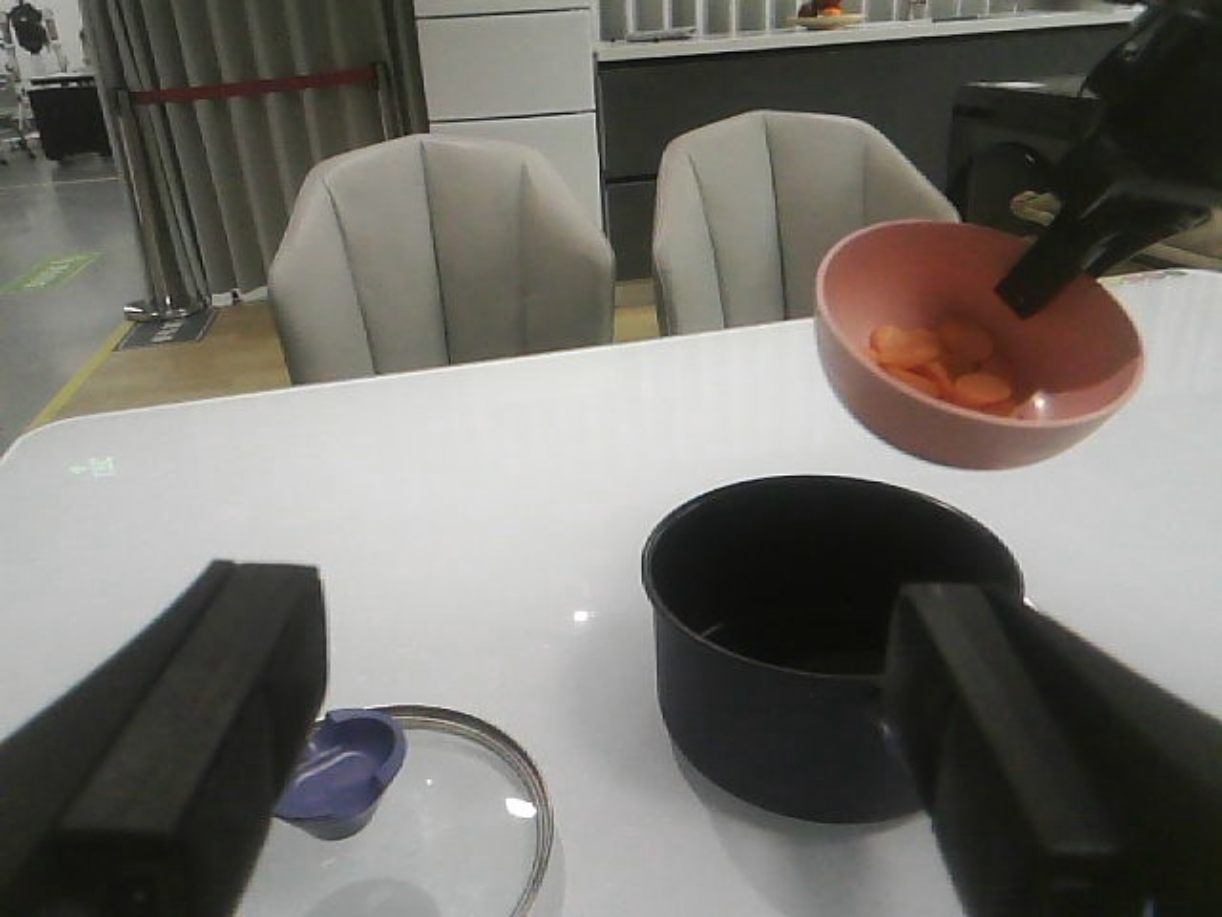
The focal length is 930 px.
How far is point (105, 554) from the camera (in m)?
0.657
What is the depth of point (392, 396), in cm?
89.4
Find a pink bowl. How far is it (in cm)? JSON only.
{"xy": [909, 272], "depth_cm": 44.3}
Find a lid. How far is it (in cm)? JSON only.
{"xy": [455, 841], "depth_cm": 41.3}
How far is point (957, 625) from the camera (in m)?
0.097
